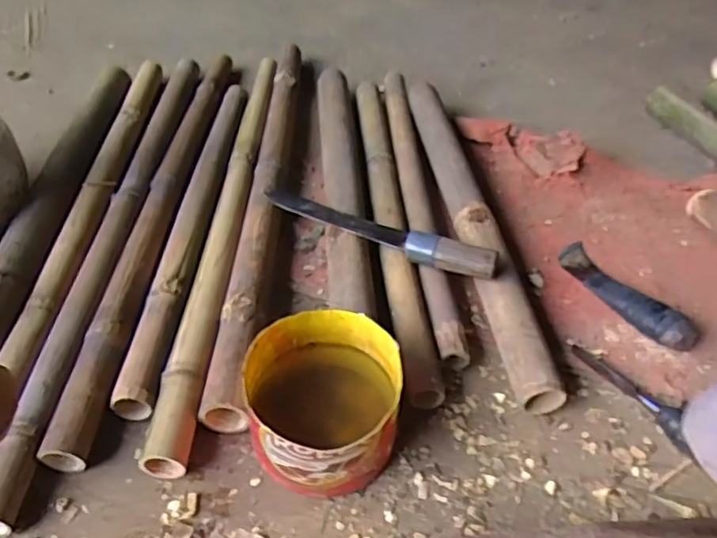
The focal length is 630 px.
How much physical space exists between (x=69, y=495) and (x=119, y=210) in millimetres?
372

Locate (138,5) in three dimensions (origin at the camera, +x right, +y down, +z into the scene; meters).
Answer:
(-0.477, -0.573, 1.364)

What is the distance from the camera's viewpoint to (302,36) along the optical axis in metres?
1.373

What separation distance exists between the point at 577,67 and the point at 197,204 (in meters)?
0.819

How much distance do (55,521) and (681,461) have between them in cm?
59.4

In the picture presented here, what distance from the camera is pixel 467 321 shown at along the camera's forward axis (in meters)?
0.737

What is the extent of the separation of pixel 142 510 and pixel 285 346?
198mm

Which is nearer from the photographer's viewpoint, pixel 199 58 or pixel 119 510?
pixel 119 510

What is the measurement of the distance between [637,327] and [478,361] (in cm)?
18.9

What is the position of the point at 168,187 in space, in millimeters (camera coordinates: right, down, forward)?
(-253, -108, 835)

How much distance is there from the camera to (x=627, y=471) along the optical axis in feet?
2.021

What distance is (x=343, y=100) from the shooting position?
103.8cm

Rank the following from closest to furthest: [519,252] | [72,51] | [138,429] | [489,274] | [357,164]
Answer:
[138,429] → [489,274] → [519,252] → [357,164] → [72,51]

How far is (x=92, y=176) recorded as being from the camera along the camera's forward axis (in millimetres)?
859

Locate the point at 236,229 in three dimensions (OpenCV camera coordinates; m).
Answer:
(-0.153, -0.049, 0.788)

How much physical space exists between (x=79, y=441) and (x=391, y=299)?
1.154 feet

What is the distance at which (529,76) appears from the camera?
119.1cm

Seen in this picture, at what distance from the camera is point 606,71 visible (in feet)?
3.945

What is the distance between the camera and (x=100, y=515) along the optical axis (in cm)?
57.0

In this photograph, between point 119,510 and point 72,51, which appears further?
point 72,51

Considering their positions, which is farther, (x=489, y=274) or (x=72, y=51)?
(x=72, y=51)

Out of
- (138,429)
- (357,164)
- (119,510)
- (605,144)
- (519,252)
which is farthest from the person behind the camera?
(605,144)

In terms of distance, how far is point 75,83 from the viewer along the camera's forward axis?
1138 mm
